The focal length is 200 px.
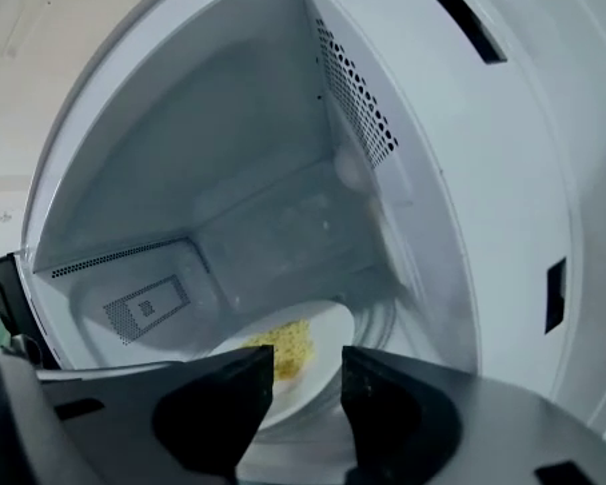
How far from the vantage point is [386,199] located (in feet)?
0.309

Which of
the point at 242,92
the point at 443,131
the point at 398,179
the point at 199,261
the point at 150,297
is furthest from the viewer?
the point at 199,261

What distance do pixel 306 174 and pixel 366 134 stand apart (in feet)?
0.756

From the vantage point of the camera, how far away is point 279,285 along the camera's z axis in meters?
0.349

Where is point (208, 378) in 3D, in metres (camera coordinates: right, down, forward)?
(-0.032, 0.047, 0.057)

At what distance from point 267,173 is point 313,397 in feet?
0.815

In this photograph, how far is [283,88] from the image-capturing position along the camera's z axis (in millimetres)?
99

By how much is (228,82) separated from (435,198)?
0.098 m

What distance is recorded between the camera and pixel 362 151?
98 millimetres

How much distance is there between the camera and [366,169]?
10.8 cm

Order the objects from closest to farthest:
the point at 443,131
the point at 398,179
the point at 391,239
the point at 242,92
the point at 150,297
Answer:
the point at 443,131
the point at 398,179
the point at 242,92
the point at 391,239
the point at 150,297

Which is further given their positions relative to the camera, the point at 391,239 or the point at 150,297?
the point at 150,297

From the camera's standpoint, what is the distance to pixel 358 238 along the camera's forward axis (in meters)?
0.305

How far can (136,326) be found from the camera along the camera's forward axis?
0.207m

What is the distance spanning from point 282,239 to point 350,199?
0.128 meters

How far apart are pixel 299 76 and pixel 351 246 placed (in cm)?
25.2

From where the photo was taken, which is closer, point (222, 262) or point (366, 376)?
point (366, 376)

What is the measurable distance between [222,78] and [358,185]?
0.111 m

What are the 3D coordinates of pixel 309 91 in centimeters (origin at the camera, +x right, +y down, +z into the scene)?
(0.4, -9.5, 10.9)

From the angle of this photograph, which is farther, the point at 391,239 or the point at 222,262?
the point at 222,262

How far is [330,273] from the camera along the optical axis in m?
0.324

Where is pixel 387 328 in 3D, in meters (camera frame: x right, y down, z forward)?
(0.061, 0.062, 0.132)

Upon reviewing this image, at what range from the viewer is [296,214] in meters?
0.320
